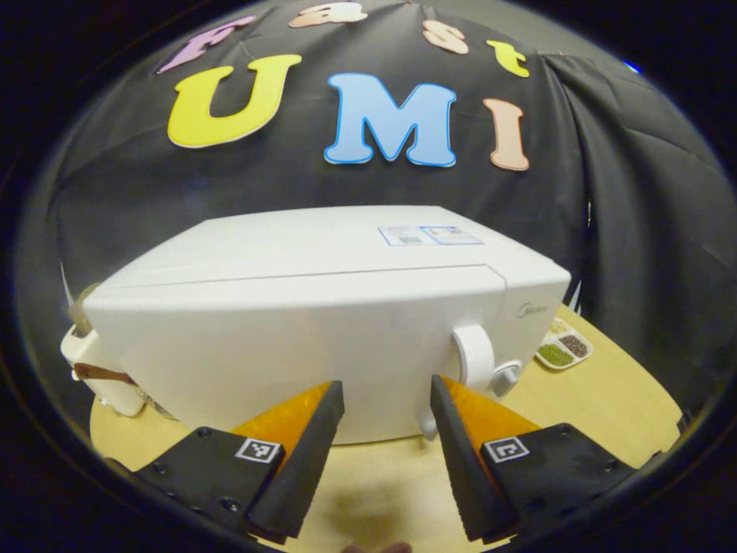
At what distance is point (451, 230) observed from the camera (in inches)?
9.89

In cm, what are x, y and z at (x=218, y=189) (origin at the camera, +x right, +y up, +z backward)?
(-35.3, 23.0, -46.0)

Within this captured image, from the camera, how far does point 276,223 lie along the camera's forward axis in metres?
0.280

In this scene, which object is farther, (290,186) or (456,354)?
(290,186)

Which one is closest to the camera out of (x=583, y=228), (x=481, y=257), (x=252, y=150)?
(x=481, y=257)

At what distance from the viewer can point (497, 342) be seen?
0.548ft

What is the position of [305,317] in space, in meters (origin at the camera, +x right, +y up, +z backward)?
(-0.035, -0.025, -0.129)

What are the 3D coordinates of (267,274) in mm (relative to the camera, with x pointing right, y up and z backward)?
(-65, 2, -147)

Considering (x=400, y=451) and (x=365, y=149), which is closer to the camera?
(x=400, y=451)

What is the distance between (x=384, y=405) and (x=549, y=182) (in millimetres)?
948

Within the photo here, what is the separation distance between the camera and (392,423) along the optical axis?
208mm

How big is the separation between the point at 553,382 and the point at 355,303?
430 millimetres

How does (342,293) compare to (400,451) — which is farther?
(400,451)

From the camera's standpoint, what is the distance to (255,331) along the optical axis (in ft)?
0.422

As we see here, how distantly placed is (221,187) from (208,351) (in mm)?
500

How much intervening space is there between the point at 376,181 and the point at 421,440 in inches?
24.07

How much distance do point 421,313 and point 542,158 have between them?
3.006 feet

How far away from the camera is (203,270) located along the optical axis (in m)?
0.154

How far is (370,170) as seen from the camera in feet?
1.837

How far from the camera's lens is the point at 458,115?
0.532m

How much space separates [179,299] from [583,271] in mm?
1194

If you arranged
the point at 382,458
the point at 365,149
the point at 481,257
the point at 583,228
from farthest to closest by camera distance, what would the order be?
the point at 583,228
the point at 365,149
the point at 382,458
the point at 481,257

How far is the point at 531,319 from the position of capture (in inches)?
6.35
